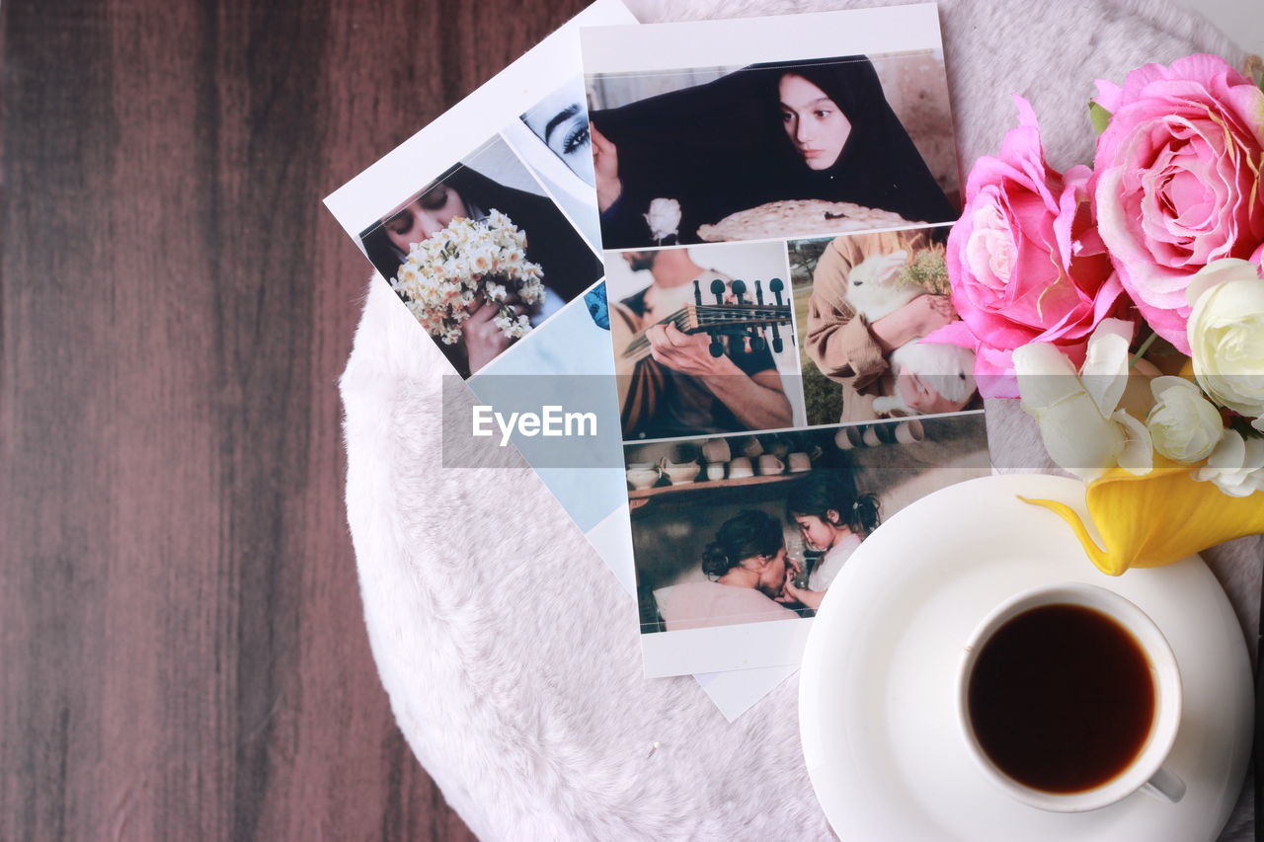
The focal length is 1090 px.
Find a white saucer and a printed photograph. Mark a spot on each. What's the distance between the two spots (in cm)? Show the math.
White saucer: pixel (916, 660), depth ≈ 34.7 cm
Printed photograph: pixel (774, 151), depth ≈ 41.4 cm
Gap in the image plane ≈ 18.2 cm
Depth gap = 41.4 - 34.7 = 6.7 cm
Total distance = √(gap in the image plane² + depth gap²) = √(18.2² + 6.7²) = 19.4 cm
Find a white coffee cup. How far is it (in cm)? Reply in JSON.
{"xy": [1159, 725], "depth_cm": 31.4}
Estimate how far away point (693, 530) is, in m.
0.398
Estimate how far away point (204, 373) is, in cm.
54.0
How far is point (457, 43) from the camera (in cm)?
53.3
